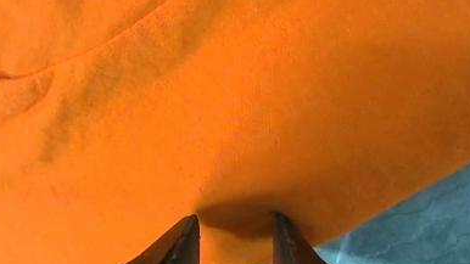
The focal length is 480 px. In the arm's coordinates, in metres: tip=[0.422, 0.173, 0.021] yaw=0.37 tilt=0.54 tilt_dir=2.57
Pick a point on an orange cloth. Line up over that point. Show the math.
Orange cloth: at (102, 60)
Going straight down, the gripper lands at: (236, 227)
Gap right in the picture ≈ -0.035 m
Gap up in the picture ≈ 0.052 m
Picture right, in the arm's axes = (cos(yaw), sin(yaw)) = (cos(0.37), sin(0.37)) = (0.932, 0.362)
Picture up, in the arm's axes = (-sin(yaw), cos(yaw)) = (-0.362, 0.932)
Move = gap right × picture right + gap up × picture up = -0.035 × (0.932, 0.362) + 0.052 × (-0.362, 0.932) = (-0.051, 0.036) m
Goal = tip + move = (0.422, 0.173) + (-0.051, 0.036) = (0.371, 0.209) m
Length of the move = √((-0.051)² + 0.036²) = 0.062 m
Lined up before the move (within 0.02 m)? 0.062 ≥ 0.02, so no
